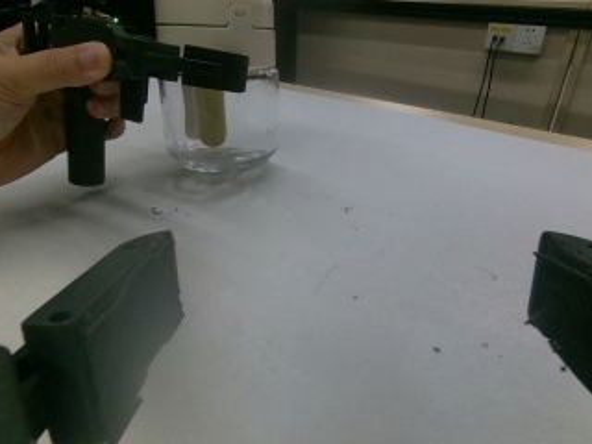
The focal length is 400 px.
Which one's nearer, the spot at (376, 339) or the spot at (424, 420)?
The spot at (424, 420).

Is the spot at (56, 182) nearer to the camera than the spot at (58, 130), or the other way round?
The spot at (58, 130).

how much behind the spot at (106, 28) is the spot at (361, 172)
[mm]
About 107 mm.

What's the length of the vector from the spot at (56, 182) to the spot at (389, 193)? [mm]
About 259 mm.

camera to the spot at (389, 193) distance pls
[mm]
About 294 mm.

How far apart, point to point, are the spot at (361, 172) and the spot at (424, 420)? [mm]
About 212 mm.

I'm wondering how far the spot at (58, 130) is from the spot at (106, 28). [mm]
About 91 mm.

